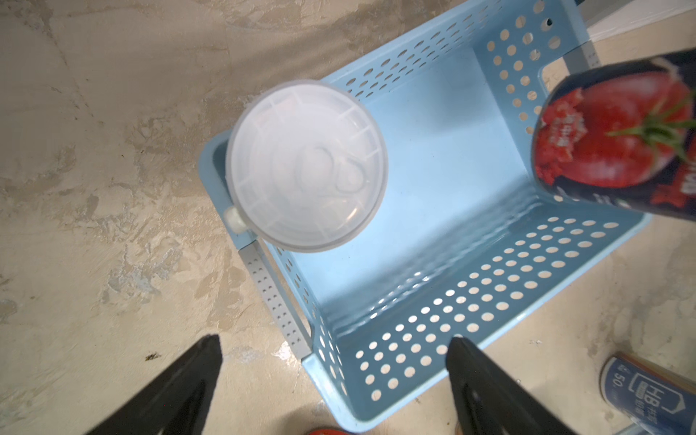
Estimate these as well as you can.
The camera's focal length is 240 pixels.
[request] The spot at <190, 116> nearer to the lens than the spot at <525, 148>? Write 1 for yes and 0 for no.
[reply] 1
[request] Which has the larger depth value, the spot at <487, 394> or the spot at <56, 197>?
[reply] The spot at <56, 197>
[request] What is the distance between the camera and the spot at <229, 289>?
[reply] 23.0 centimeters
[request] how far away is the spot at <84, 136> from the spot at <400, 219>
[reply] 29.6 centimeters
